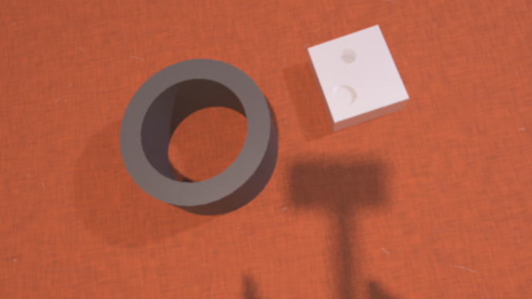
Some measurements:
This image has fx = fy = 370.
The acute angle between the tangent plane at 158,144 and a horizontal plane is 90°.
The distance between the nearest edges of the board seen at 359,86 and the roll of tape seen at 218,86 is 43 millimeters.
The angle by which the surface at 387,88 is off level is 0°.
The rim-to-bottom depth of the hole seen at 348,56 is 7 millimeters.
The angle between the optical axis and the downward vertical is 20°.
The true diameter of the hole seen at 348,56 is 12 millimeters.
